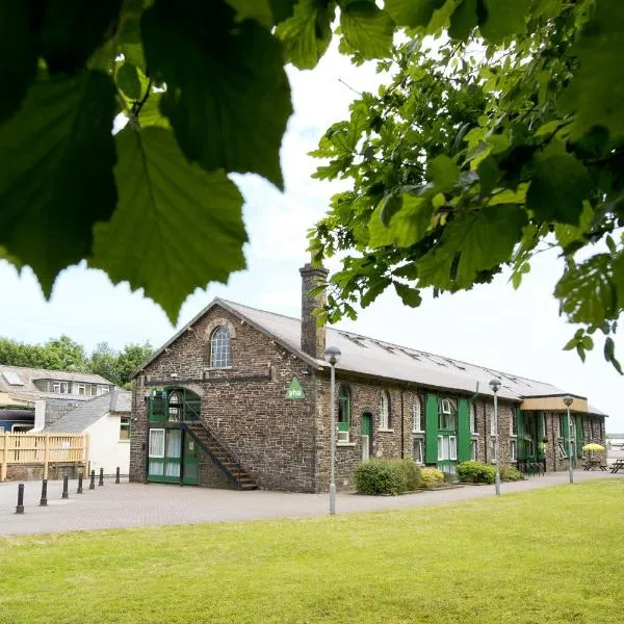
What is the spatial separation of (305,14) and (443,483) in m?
25.0

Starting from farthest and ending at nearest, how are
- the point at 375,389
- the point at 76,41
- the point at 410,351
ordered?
the point at 410,351, the point at 375,389, the point at 76,41

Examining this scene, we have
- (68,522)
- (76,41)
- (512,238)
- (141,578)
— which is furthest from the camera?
(68,522)

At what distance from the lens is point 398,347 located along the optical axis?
1395 inches

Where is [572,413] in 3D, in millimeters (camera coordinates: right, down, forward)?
(17710, 6893, 43312)

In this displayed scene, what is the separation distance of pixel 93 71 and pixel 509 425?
123ft

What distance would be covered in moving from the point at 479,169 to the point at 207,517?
1432 cm

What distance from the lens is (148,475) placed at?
1003 inches

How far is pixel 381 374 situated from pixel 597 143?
2283 centimetres

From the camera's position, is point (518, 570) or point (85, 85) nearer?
point (85, 85)

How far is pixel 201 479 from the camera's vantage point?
23781 millimetres

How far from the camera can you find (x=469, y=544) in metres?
10.9

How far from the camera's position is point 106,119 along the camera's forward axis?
2.00 ft

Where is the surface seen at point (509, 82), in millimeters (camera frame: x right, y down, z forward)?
(1334, -1552, 4312)

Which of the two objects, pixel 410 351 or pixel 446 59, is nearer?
pixel 446 59

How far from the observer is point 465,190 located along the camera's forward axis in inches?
76.3

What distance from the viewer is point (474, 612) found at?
6723 mm

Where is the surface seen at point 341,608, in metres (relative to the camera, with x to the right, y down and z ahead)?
(0.32, 3.22, 6.90)

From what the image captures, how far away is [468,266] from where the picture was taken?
1.98m

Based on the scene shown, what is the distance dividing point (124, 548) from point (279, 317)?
18.7 meters

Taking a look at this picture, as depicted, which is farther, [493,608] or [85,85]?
[493,608]

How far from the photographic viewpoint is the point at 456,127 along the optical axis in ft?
14.9

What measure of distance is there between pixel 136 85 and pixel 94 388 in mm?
48302
